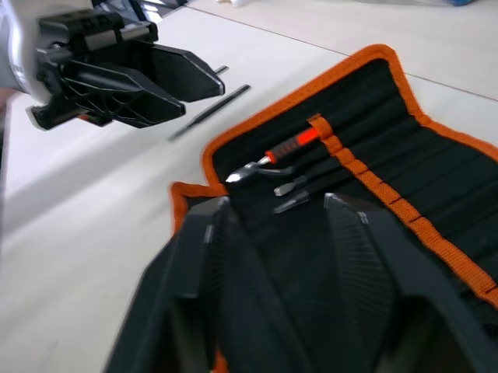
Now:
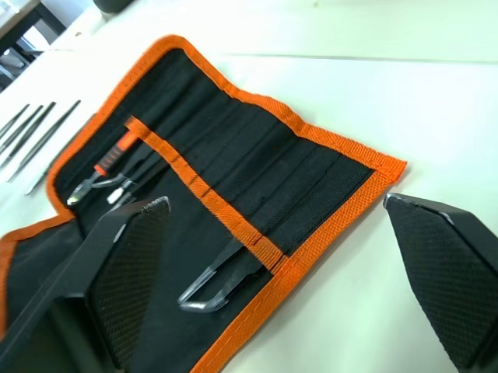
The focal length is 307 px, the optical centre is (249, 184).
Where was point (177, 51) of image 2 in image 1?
[382, 63]
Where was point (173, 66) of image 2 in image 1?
[372, 76]
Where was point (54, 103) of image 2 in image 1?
hidden
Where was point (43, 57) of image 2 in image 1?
[180, 15]
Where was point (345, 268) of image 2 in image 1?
out of view
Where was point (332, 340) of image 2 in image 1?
out of view
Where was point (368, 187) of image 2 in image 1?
out of view
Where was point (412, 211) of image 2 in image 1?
on the gripper
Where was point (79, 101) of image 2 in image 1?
[226, 71]
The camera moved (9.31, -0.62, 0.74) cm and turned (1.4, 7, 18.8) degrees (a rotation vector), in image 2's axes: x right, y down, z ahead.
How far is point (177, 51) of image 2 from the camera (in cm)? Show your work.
Match in image 1: (382, 63)
Lens distortion: small
Corrected for the turn = (382, 63) rotated by (-1.4, -7, -18.8) degrees = (297, 47)
Shift in x = 297 - 177 = 120 px
Pixels from centre = 297 - 249 = 48 px
Depth = (focal length × move right - pixels from centre × move ahead) / shift = (307 × 9.31 - 48 × 0.74) / 120 = (2858.17 - 35.52) / 120 = 2822.65 / 120 = 23.5 cm
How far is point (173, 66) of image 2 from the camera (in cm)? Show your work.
Match in image 1: (372, 76)
Lens distortion: small
Corrected for the turn = (372, 76) rotated by (-1.4, -7, -18.8) degrees = (292, 61)
Shift in x = 292 - 173 = 119 px
Pixels from centre = 292 - 249 = 43 px
Depth = (focal length × move right - pixels from centre × move ahead) / shift = (307 × 9.31 - 43 × 0.74) / 119 = (2858.17 - 31.82) / 119 = 2826.35 / 119 = 23.8 cm
